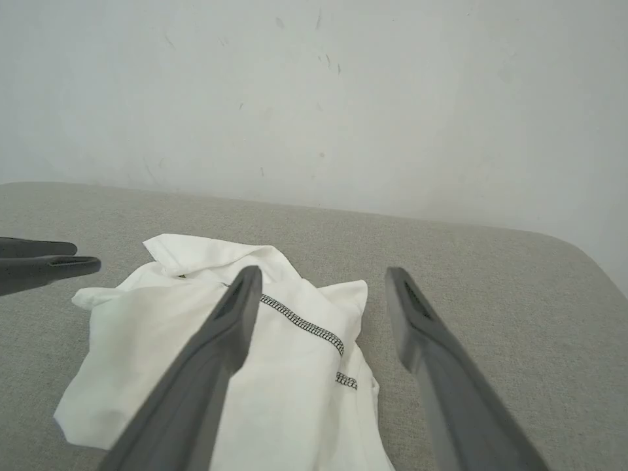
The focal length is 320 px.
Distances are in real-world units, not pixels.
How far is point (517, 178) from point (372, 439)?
21.60 inches

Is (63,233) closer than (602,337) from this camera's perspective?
No

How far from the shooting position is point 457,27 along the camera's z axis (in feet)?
1.527

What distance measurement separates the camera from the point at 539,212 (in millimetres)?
613

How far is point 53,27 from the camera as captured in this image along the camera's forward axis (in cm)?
56.2

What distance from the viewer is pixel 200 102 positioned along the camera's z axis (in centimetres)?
60.2

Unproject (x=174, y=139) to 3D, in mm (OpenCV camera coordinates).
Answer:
(-283, -195, 658)

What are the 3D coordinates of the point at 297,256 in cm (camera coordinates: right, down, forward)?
(-2.1, 2.7, 40.8)

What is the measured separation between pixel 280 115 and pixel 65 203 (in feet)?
1.256

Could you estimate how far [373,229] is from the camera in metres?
0.473

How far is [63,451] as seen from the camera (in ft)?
0.778

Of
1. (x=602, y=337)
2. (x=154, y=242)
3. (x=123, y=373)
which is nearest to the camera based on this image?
(x=123, y=373)

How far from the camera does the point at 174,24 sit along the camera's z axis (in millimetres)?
529

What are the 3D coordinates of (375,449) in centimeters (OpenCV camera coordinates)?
(4.4, 15.3, 22.7)

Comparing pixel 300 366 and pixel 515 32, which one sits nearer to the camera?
pixel 300 366

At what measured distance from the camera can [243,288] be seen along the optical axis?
9.9 cm

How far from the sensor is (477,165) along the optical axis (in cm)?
58.4

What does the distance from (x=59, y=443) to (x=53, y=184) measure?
1.672 feet

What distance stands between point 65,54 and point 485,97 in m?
0.752

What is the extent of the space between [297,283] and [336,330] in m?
0.057

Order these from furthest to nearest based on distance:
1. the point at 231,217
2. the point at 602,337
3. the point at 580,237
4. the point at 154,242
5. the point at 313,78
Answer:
the point at 580,237, the point at 313,78, the point at 231,217, the point at 154,242, the point at 602,337

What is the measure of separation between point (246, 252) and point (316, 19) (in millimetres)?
378

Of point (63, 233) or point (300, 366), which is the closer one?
point (300, 366)
